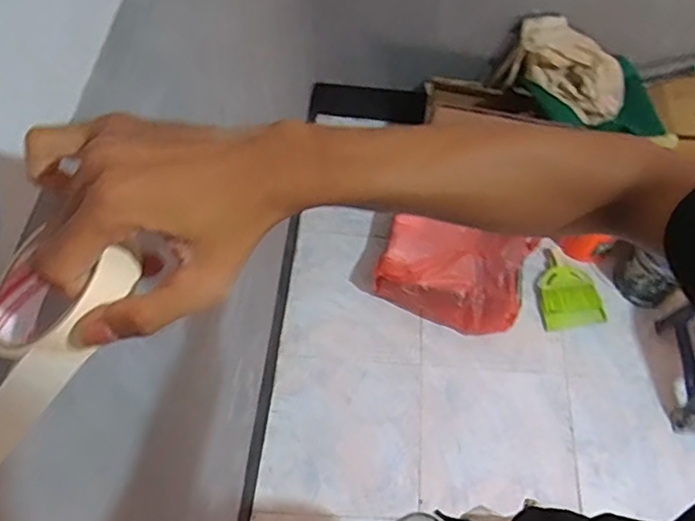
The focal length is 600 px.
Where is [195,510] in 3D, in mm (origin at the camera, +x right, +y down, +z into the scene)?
(-218, 361, 846)

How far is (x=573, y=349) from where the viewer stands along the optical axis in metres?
1.514

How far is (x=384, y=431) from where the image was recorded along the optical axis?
143.1cm

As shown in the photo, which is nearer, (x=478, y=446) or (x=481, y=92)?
(x=478, y=446)

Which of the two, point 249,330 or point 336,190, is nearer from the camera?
point 336,190

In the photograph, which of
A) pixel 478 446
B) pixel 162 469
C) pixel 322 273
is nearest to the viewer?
pixel 162 469

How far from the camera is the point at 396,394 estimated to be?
4.849 feet

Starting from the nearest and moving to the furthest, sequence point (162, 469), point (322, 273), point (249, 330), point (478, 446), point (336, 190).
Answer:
point (336, 190) → point (162, 469) → point (249, 330) → point (478, 446) → point (322, 273)

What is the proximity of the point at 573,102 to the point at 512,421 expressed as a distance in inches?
31.86

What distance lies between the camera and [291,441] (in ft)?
4.544

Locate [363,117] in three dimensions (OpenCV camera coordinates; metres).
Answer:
(0.053, -0.436, 1.871)

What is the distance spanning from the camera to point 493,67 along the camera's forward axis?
1.632m

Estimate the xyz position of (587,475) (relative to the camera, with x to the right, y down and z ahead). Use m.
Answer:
(0.571, 0.512, 1.351)

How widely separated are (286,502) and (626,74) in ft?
4.430

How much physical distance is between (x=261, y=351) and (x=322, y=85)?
2.858 feet

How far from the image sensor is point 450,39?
155.3 centimetres

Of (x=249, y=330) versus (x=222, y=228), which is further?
(x=249, y=330)

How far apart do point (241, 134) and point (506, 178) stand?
0.159m

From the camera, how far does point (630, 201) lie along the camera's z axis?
37.1 centimetres

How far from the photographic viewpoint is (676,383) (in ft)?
4.673

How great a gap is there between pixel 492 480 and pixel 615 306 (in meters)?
0.585

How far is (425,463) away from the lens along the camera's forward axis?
4.555ft

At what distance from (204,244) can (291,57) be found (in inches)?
60.08
